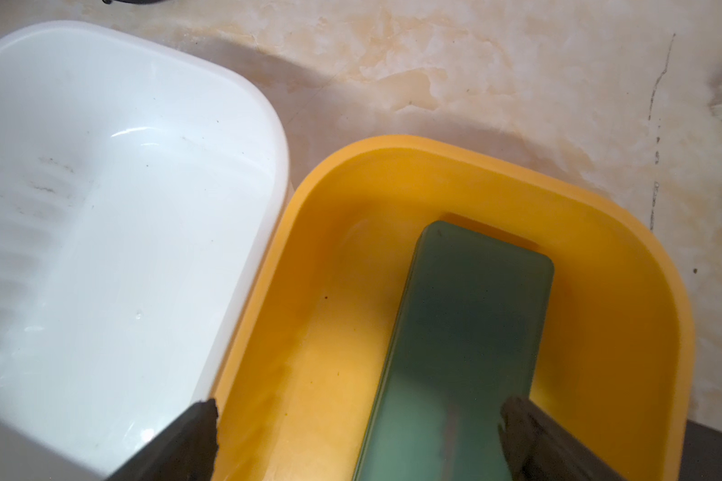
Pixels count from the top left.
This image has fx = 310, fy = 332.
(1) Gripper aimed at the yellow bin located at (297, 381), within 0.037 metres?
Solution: Nope.
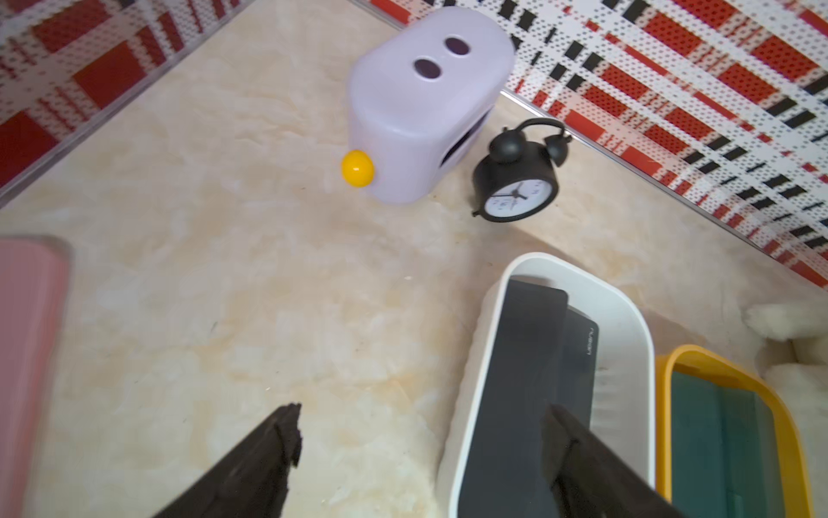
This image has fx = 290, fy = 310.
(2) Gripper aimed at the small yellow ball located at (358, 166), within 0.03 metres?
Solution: Nope.
